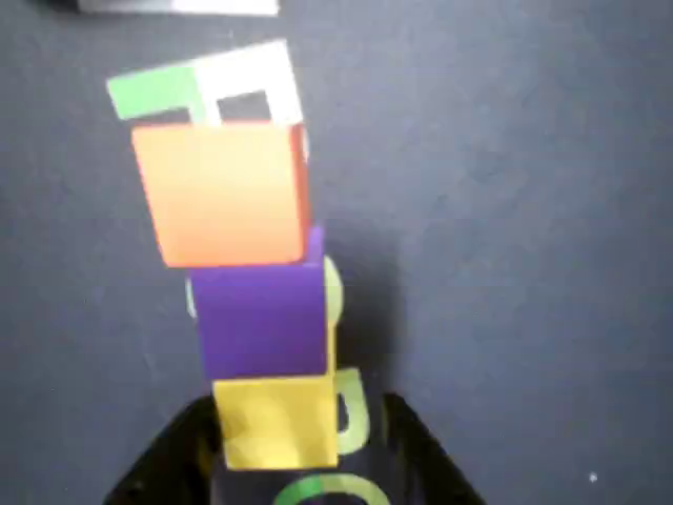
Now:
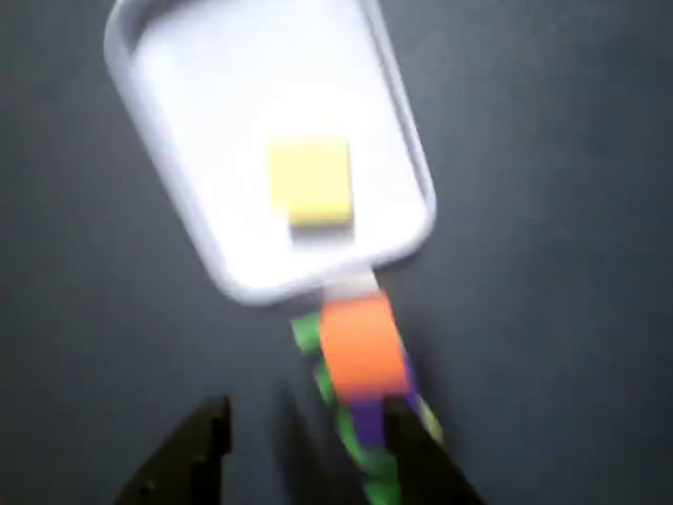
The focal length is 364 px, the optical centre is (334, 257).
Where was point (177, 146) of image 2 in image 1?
out of view
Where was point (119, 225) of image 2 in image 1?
out of view
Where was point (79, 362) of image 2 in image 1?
out of view
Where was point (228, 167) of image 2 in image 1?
out of view
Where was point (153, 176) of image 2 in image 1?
out of view
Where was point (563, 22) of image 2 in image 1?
out of view
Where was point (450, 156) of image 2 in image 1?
out of view
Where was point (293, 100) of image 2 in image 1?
out of view
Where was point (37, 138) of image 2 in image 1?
out of view
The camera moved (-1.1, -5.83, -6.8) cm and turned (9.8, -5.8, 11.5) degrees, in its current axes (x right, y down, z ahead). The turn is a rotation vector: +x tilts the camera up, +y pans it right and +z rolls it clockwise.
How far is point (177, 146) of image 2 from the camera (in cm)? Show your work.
Match in image 1: out of view, so can't triangulate
Depth by eye ≈ 19.8 cm
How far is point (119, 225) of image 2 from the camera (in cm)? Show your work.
Match in image 1: out of view, so can't triangulate
Depth by eye ≈ 20.4 cm
